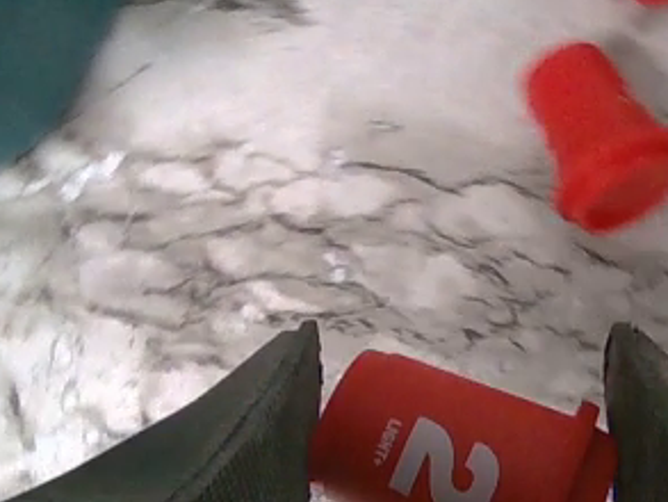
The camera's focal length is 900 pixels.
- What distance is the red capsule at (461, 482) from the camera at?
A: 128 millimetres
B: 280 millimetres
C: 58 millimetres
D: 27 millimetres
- A
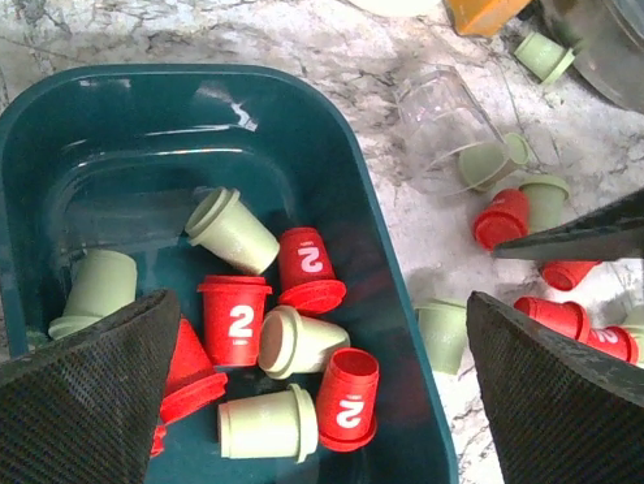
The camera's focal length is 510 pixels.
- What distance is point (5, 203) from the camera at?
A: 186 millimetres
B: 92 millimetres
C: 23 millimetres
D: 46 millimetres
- A
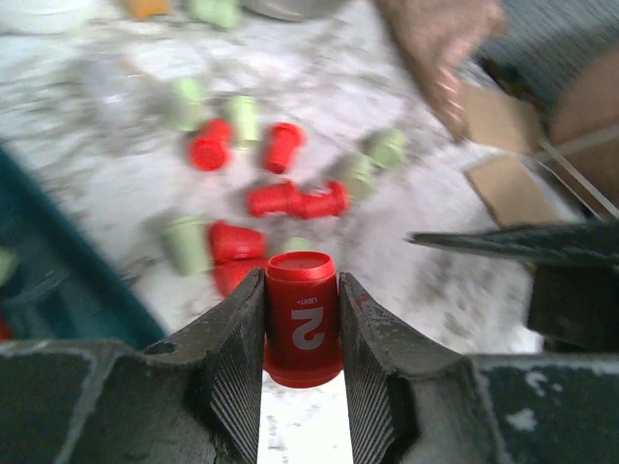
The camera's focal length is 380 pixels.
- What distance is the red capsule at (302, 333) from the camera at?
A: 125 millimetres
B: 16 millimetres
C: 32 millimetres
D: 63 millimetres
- A
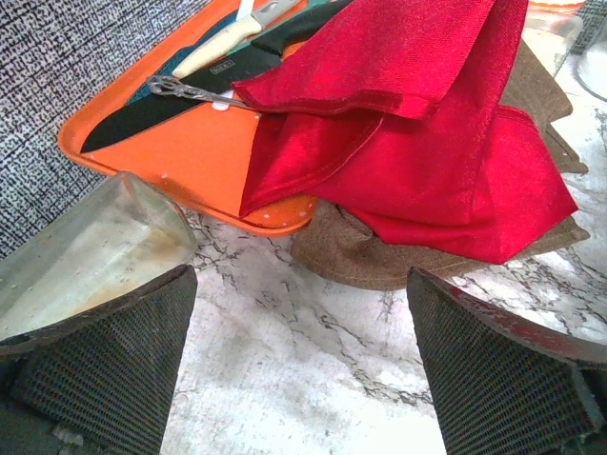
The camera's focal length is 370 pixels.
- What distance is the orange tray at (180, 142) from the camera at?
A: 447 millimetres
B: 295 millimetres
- B
